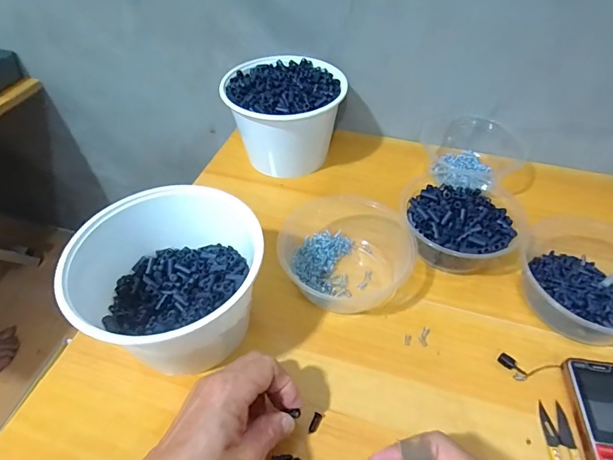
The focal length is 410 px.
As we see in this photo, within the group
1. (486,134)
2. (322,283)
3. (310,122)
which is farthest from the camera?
(486,134)

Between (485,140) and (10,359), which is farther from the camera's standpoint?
(10,359)

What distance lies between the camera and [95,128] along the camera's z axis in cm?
86.0

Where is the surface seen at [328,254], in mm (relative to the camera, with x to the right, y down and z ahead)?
(26, 28, 481)

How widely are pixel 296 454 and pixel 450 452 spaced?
0.14 meters

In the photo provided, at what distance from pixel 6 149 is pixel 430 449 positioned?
1.31 m

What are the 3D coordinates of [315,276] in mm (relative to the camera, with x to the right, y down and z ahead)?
(10, 51, 450)

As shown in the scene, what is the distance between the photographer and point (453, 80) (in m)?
0.58

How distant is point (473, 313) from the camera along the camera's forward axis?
432 millimetres

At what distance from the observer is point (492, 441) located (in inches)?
13.76

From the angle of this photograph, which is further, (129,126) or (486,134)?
(129,126)

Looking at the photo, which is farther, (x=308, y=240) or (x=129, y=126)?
(x=129, y=126)

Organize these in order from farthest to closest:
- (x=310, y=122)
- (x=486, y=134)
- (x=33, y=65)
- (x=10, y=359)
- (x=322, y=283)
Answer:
(x=10, y=359) → (x=33, y=65) → (x=486, y=134) → (x=310, y=122) → (x=322, y=283)

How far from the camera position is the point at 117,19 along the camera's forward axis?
649 mm

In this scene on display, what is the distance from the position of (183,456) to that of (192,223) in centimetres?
23.9

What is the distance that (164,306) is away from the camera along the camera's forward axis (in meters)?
0.41

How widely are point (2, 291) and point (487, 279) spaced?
1.12 metres

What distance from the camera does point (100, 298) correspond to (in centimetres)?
38.1

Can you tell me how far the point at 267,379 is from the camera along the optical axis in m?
0.31

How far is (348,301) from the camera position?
0.44m

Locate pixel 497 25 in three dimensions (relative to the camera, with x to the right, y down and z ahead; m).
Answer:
(0.246, -0.264, 0.526)

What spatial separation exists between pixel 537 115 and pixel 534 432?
1.388 ft

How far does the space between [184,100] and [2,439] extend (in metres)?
0.56
